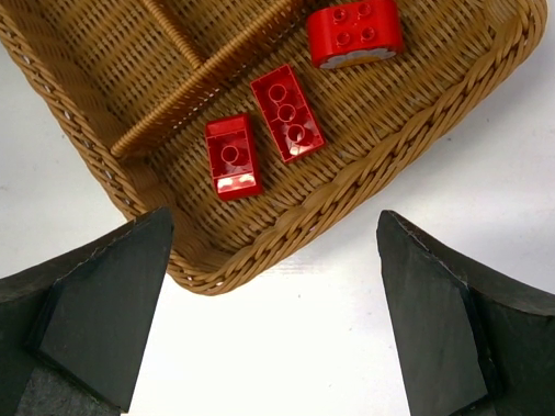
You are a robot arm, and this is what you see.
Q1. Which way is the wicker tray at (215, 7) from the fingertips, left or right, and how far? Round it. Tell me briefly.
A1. Estimate: 5 centimeters to the left.

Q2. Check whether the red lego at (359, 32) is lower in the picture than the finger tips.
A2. No.

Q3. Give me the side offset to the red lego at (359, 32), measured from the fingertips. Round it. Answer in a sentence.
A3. My estimate is 5 centimeters to the right.

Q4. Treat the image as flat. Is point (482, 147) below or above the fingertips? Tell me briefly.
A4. Point (482, 147) appears above the fingertips in the image.

